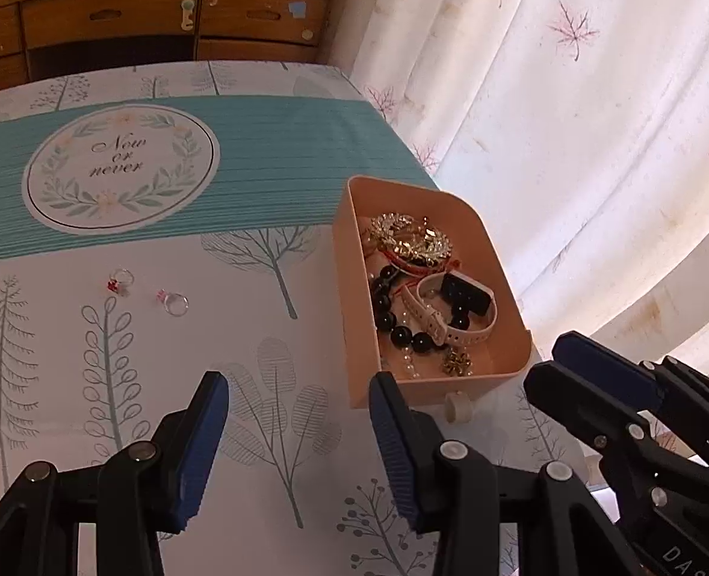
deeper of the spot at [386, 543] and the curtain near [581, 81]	The curtain near [581, 81].
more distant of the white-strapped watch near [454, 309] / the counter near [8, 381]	The white-strapped watch.
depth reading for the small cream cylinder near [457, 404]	0.225 m.
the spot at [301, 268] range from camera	0.284 m.
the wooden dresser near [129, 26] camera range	0.629 m.
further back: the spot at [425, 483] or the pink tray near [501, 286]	The pink tray near [501, 286].
